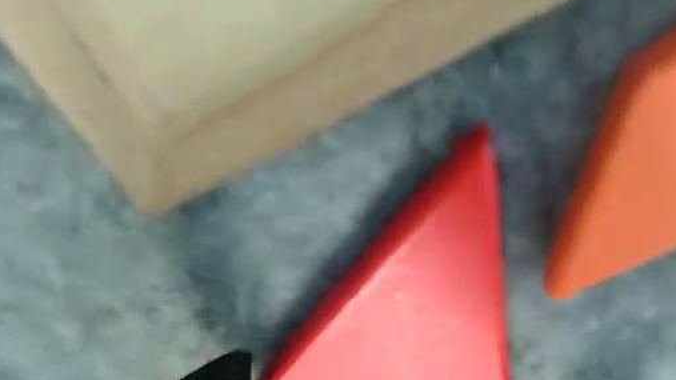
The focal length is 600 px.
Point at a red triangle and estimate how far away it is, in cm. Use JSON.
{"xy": [391, 379], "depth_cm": 10.5}
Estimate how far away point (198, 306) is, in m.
0.117
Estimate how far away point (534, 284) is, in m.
0.102
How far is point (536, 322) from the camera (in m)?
0.106
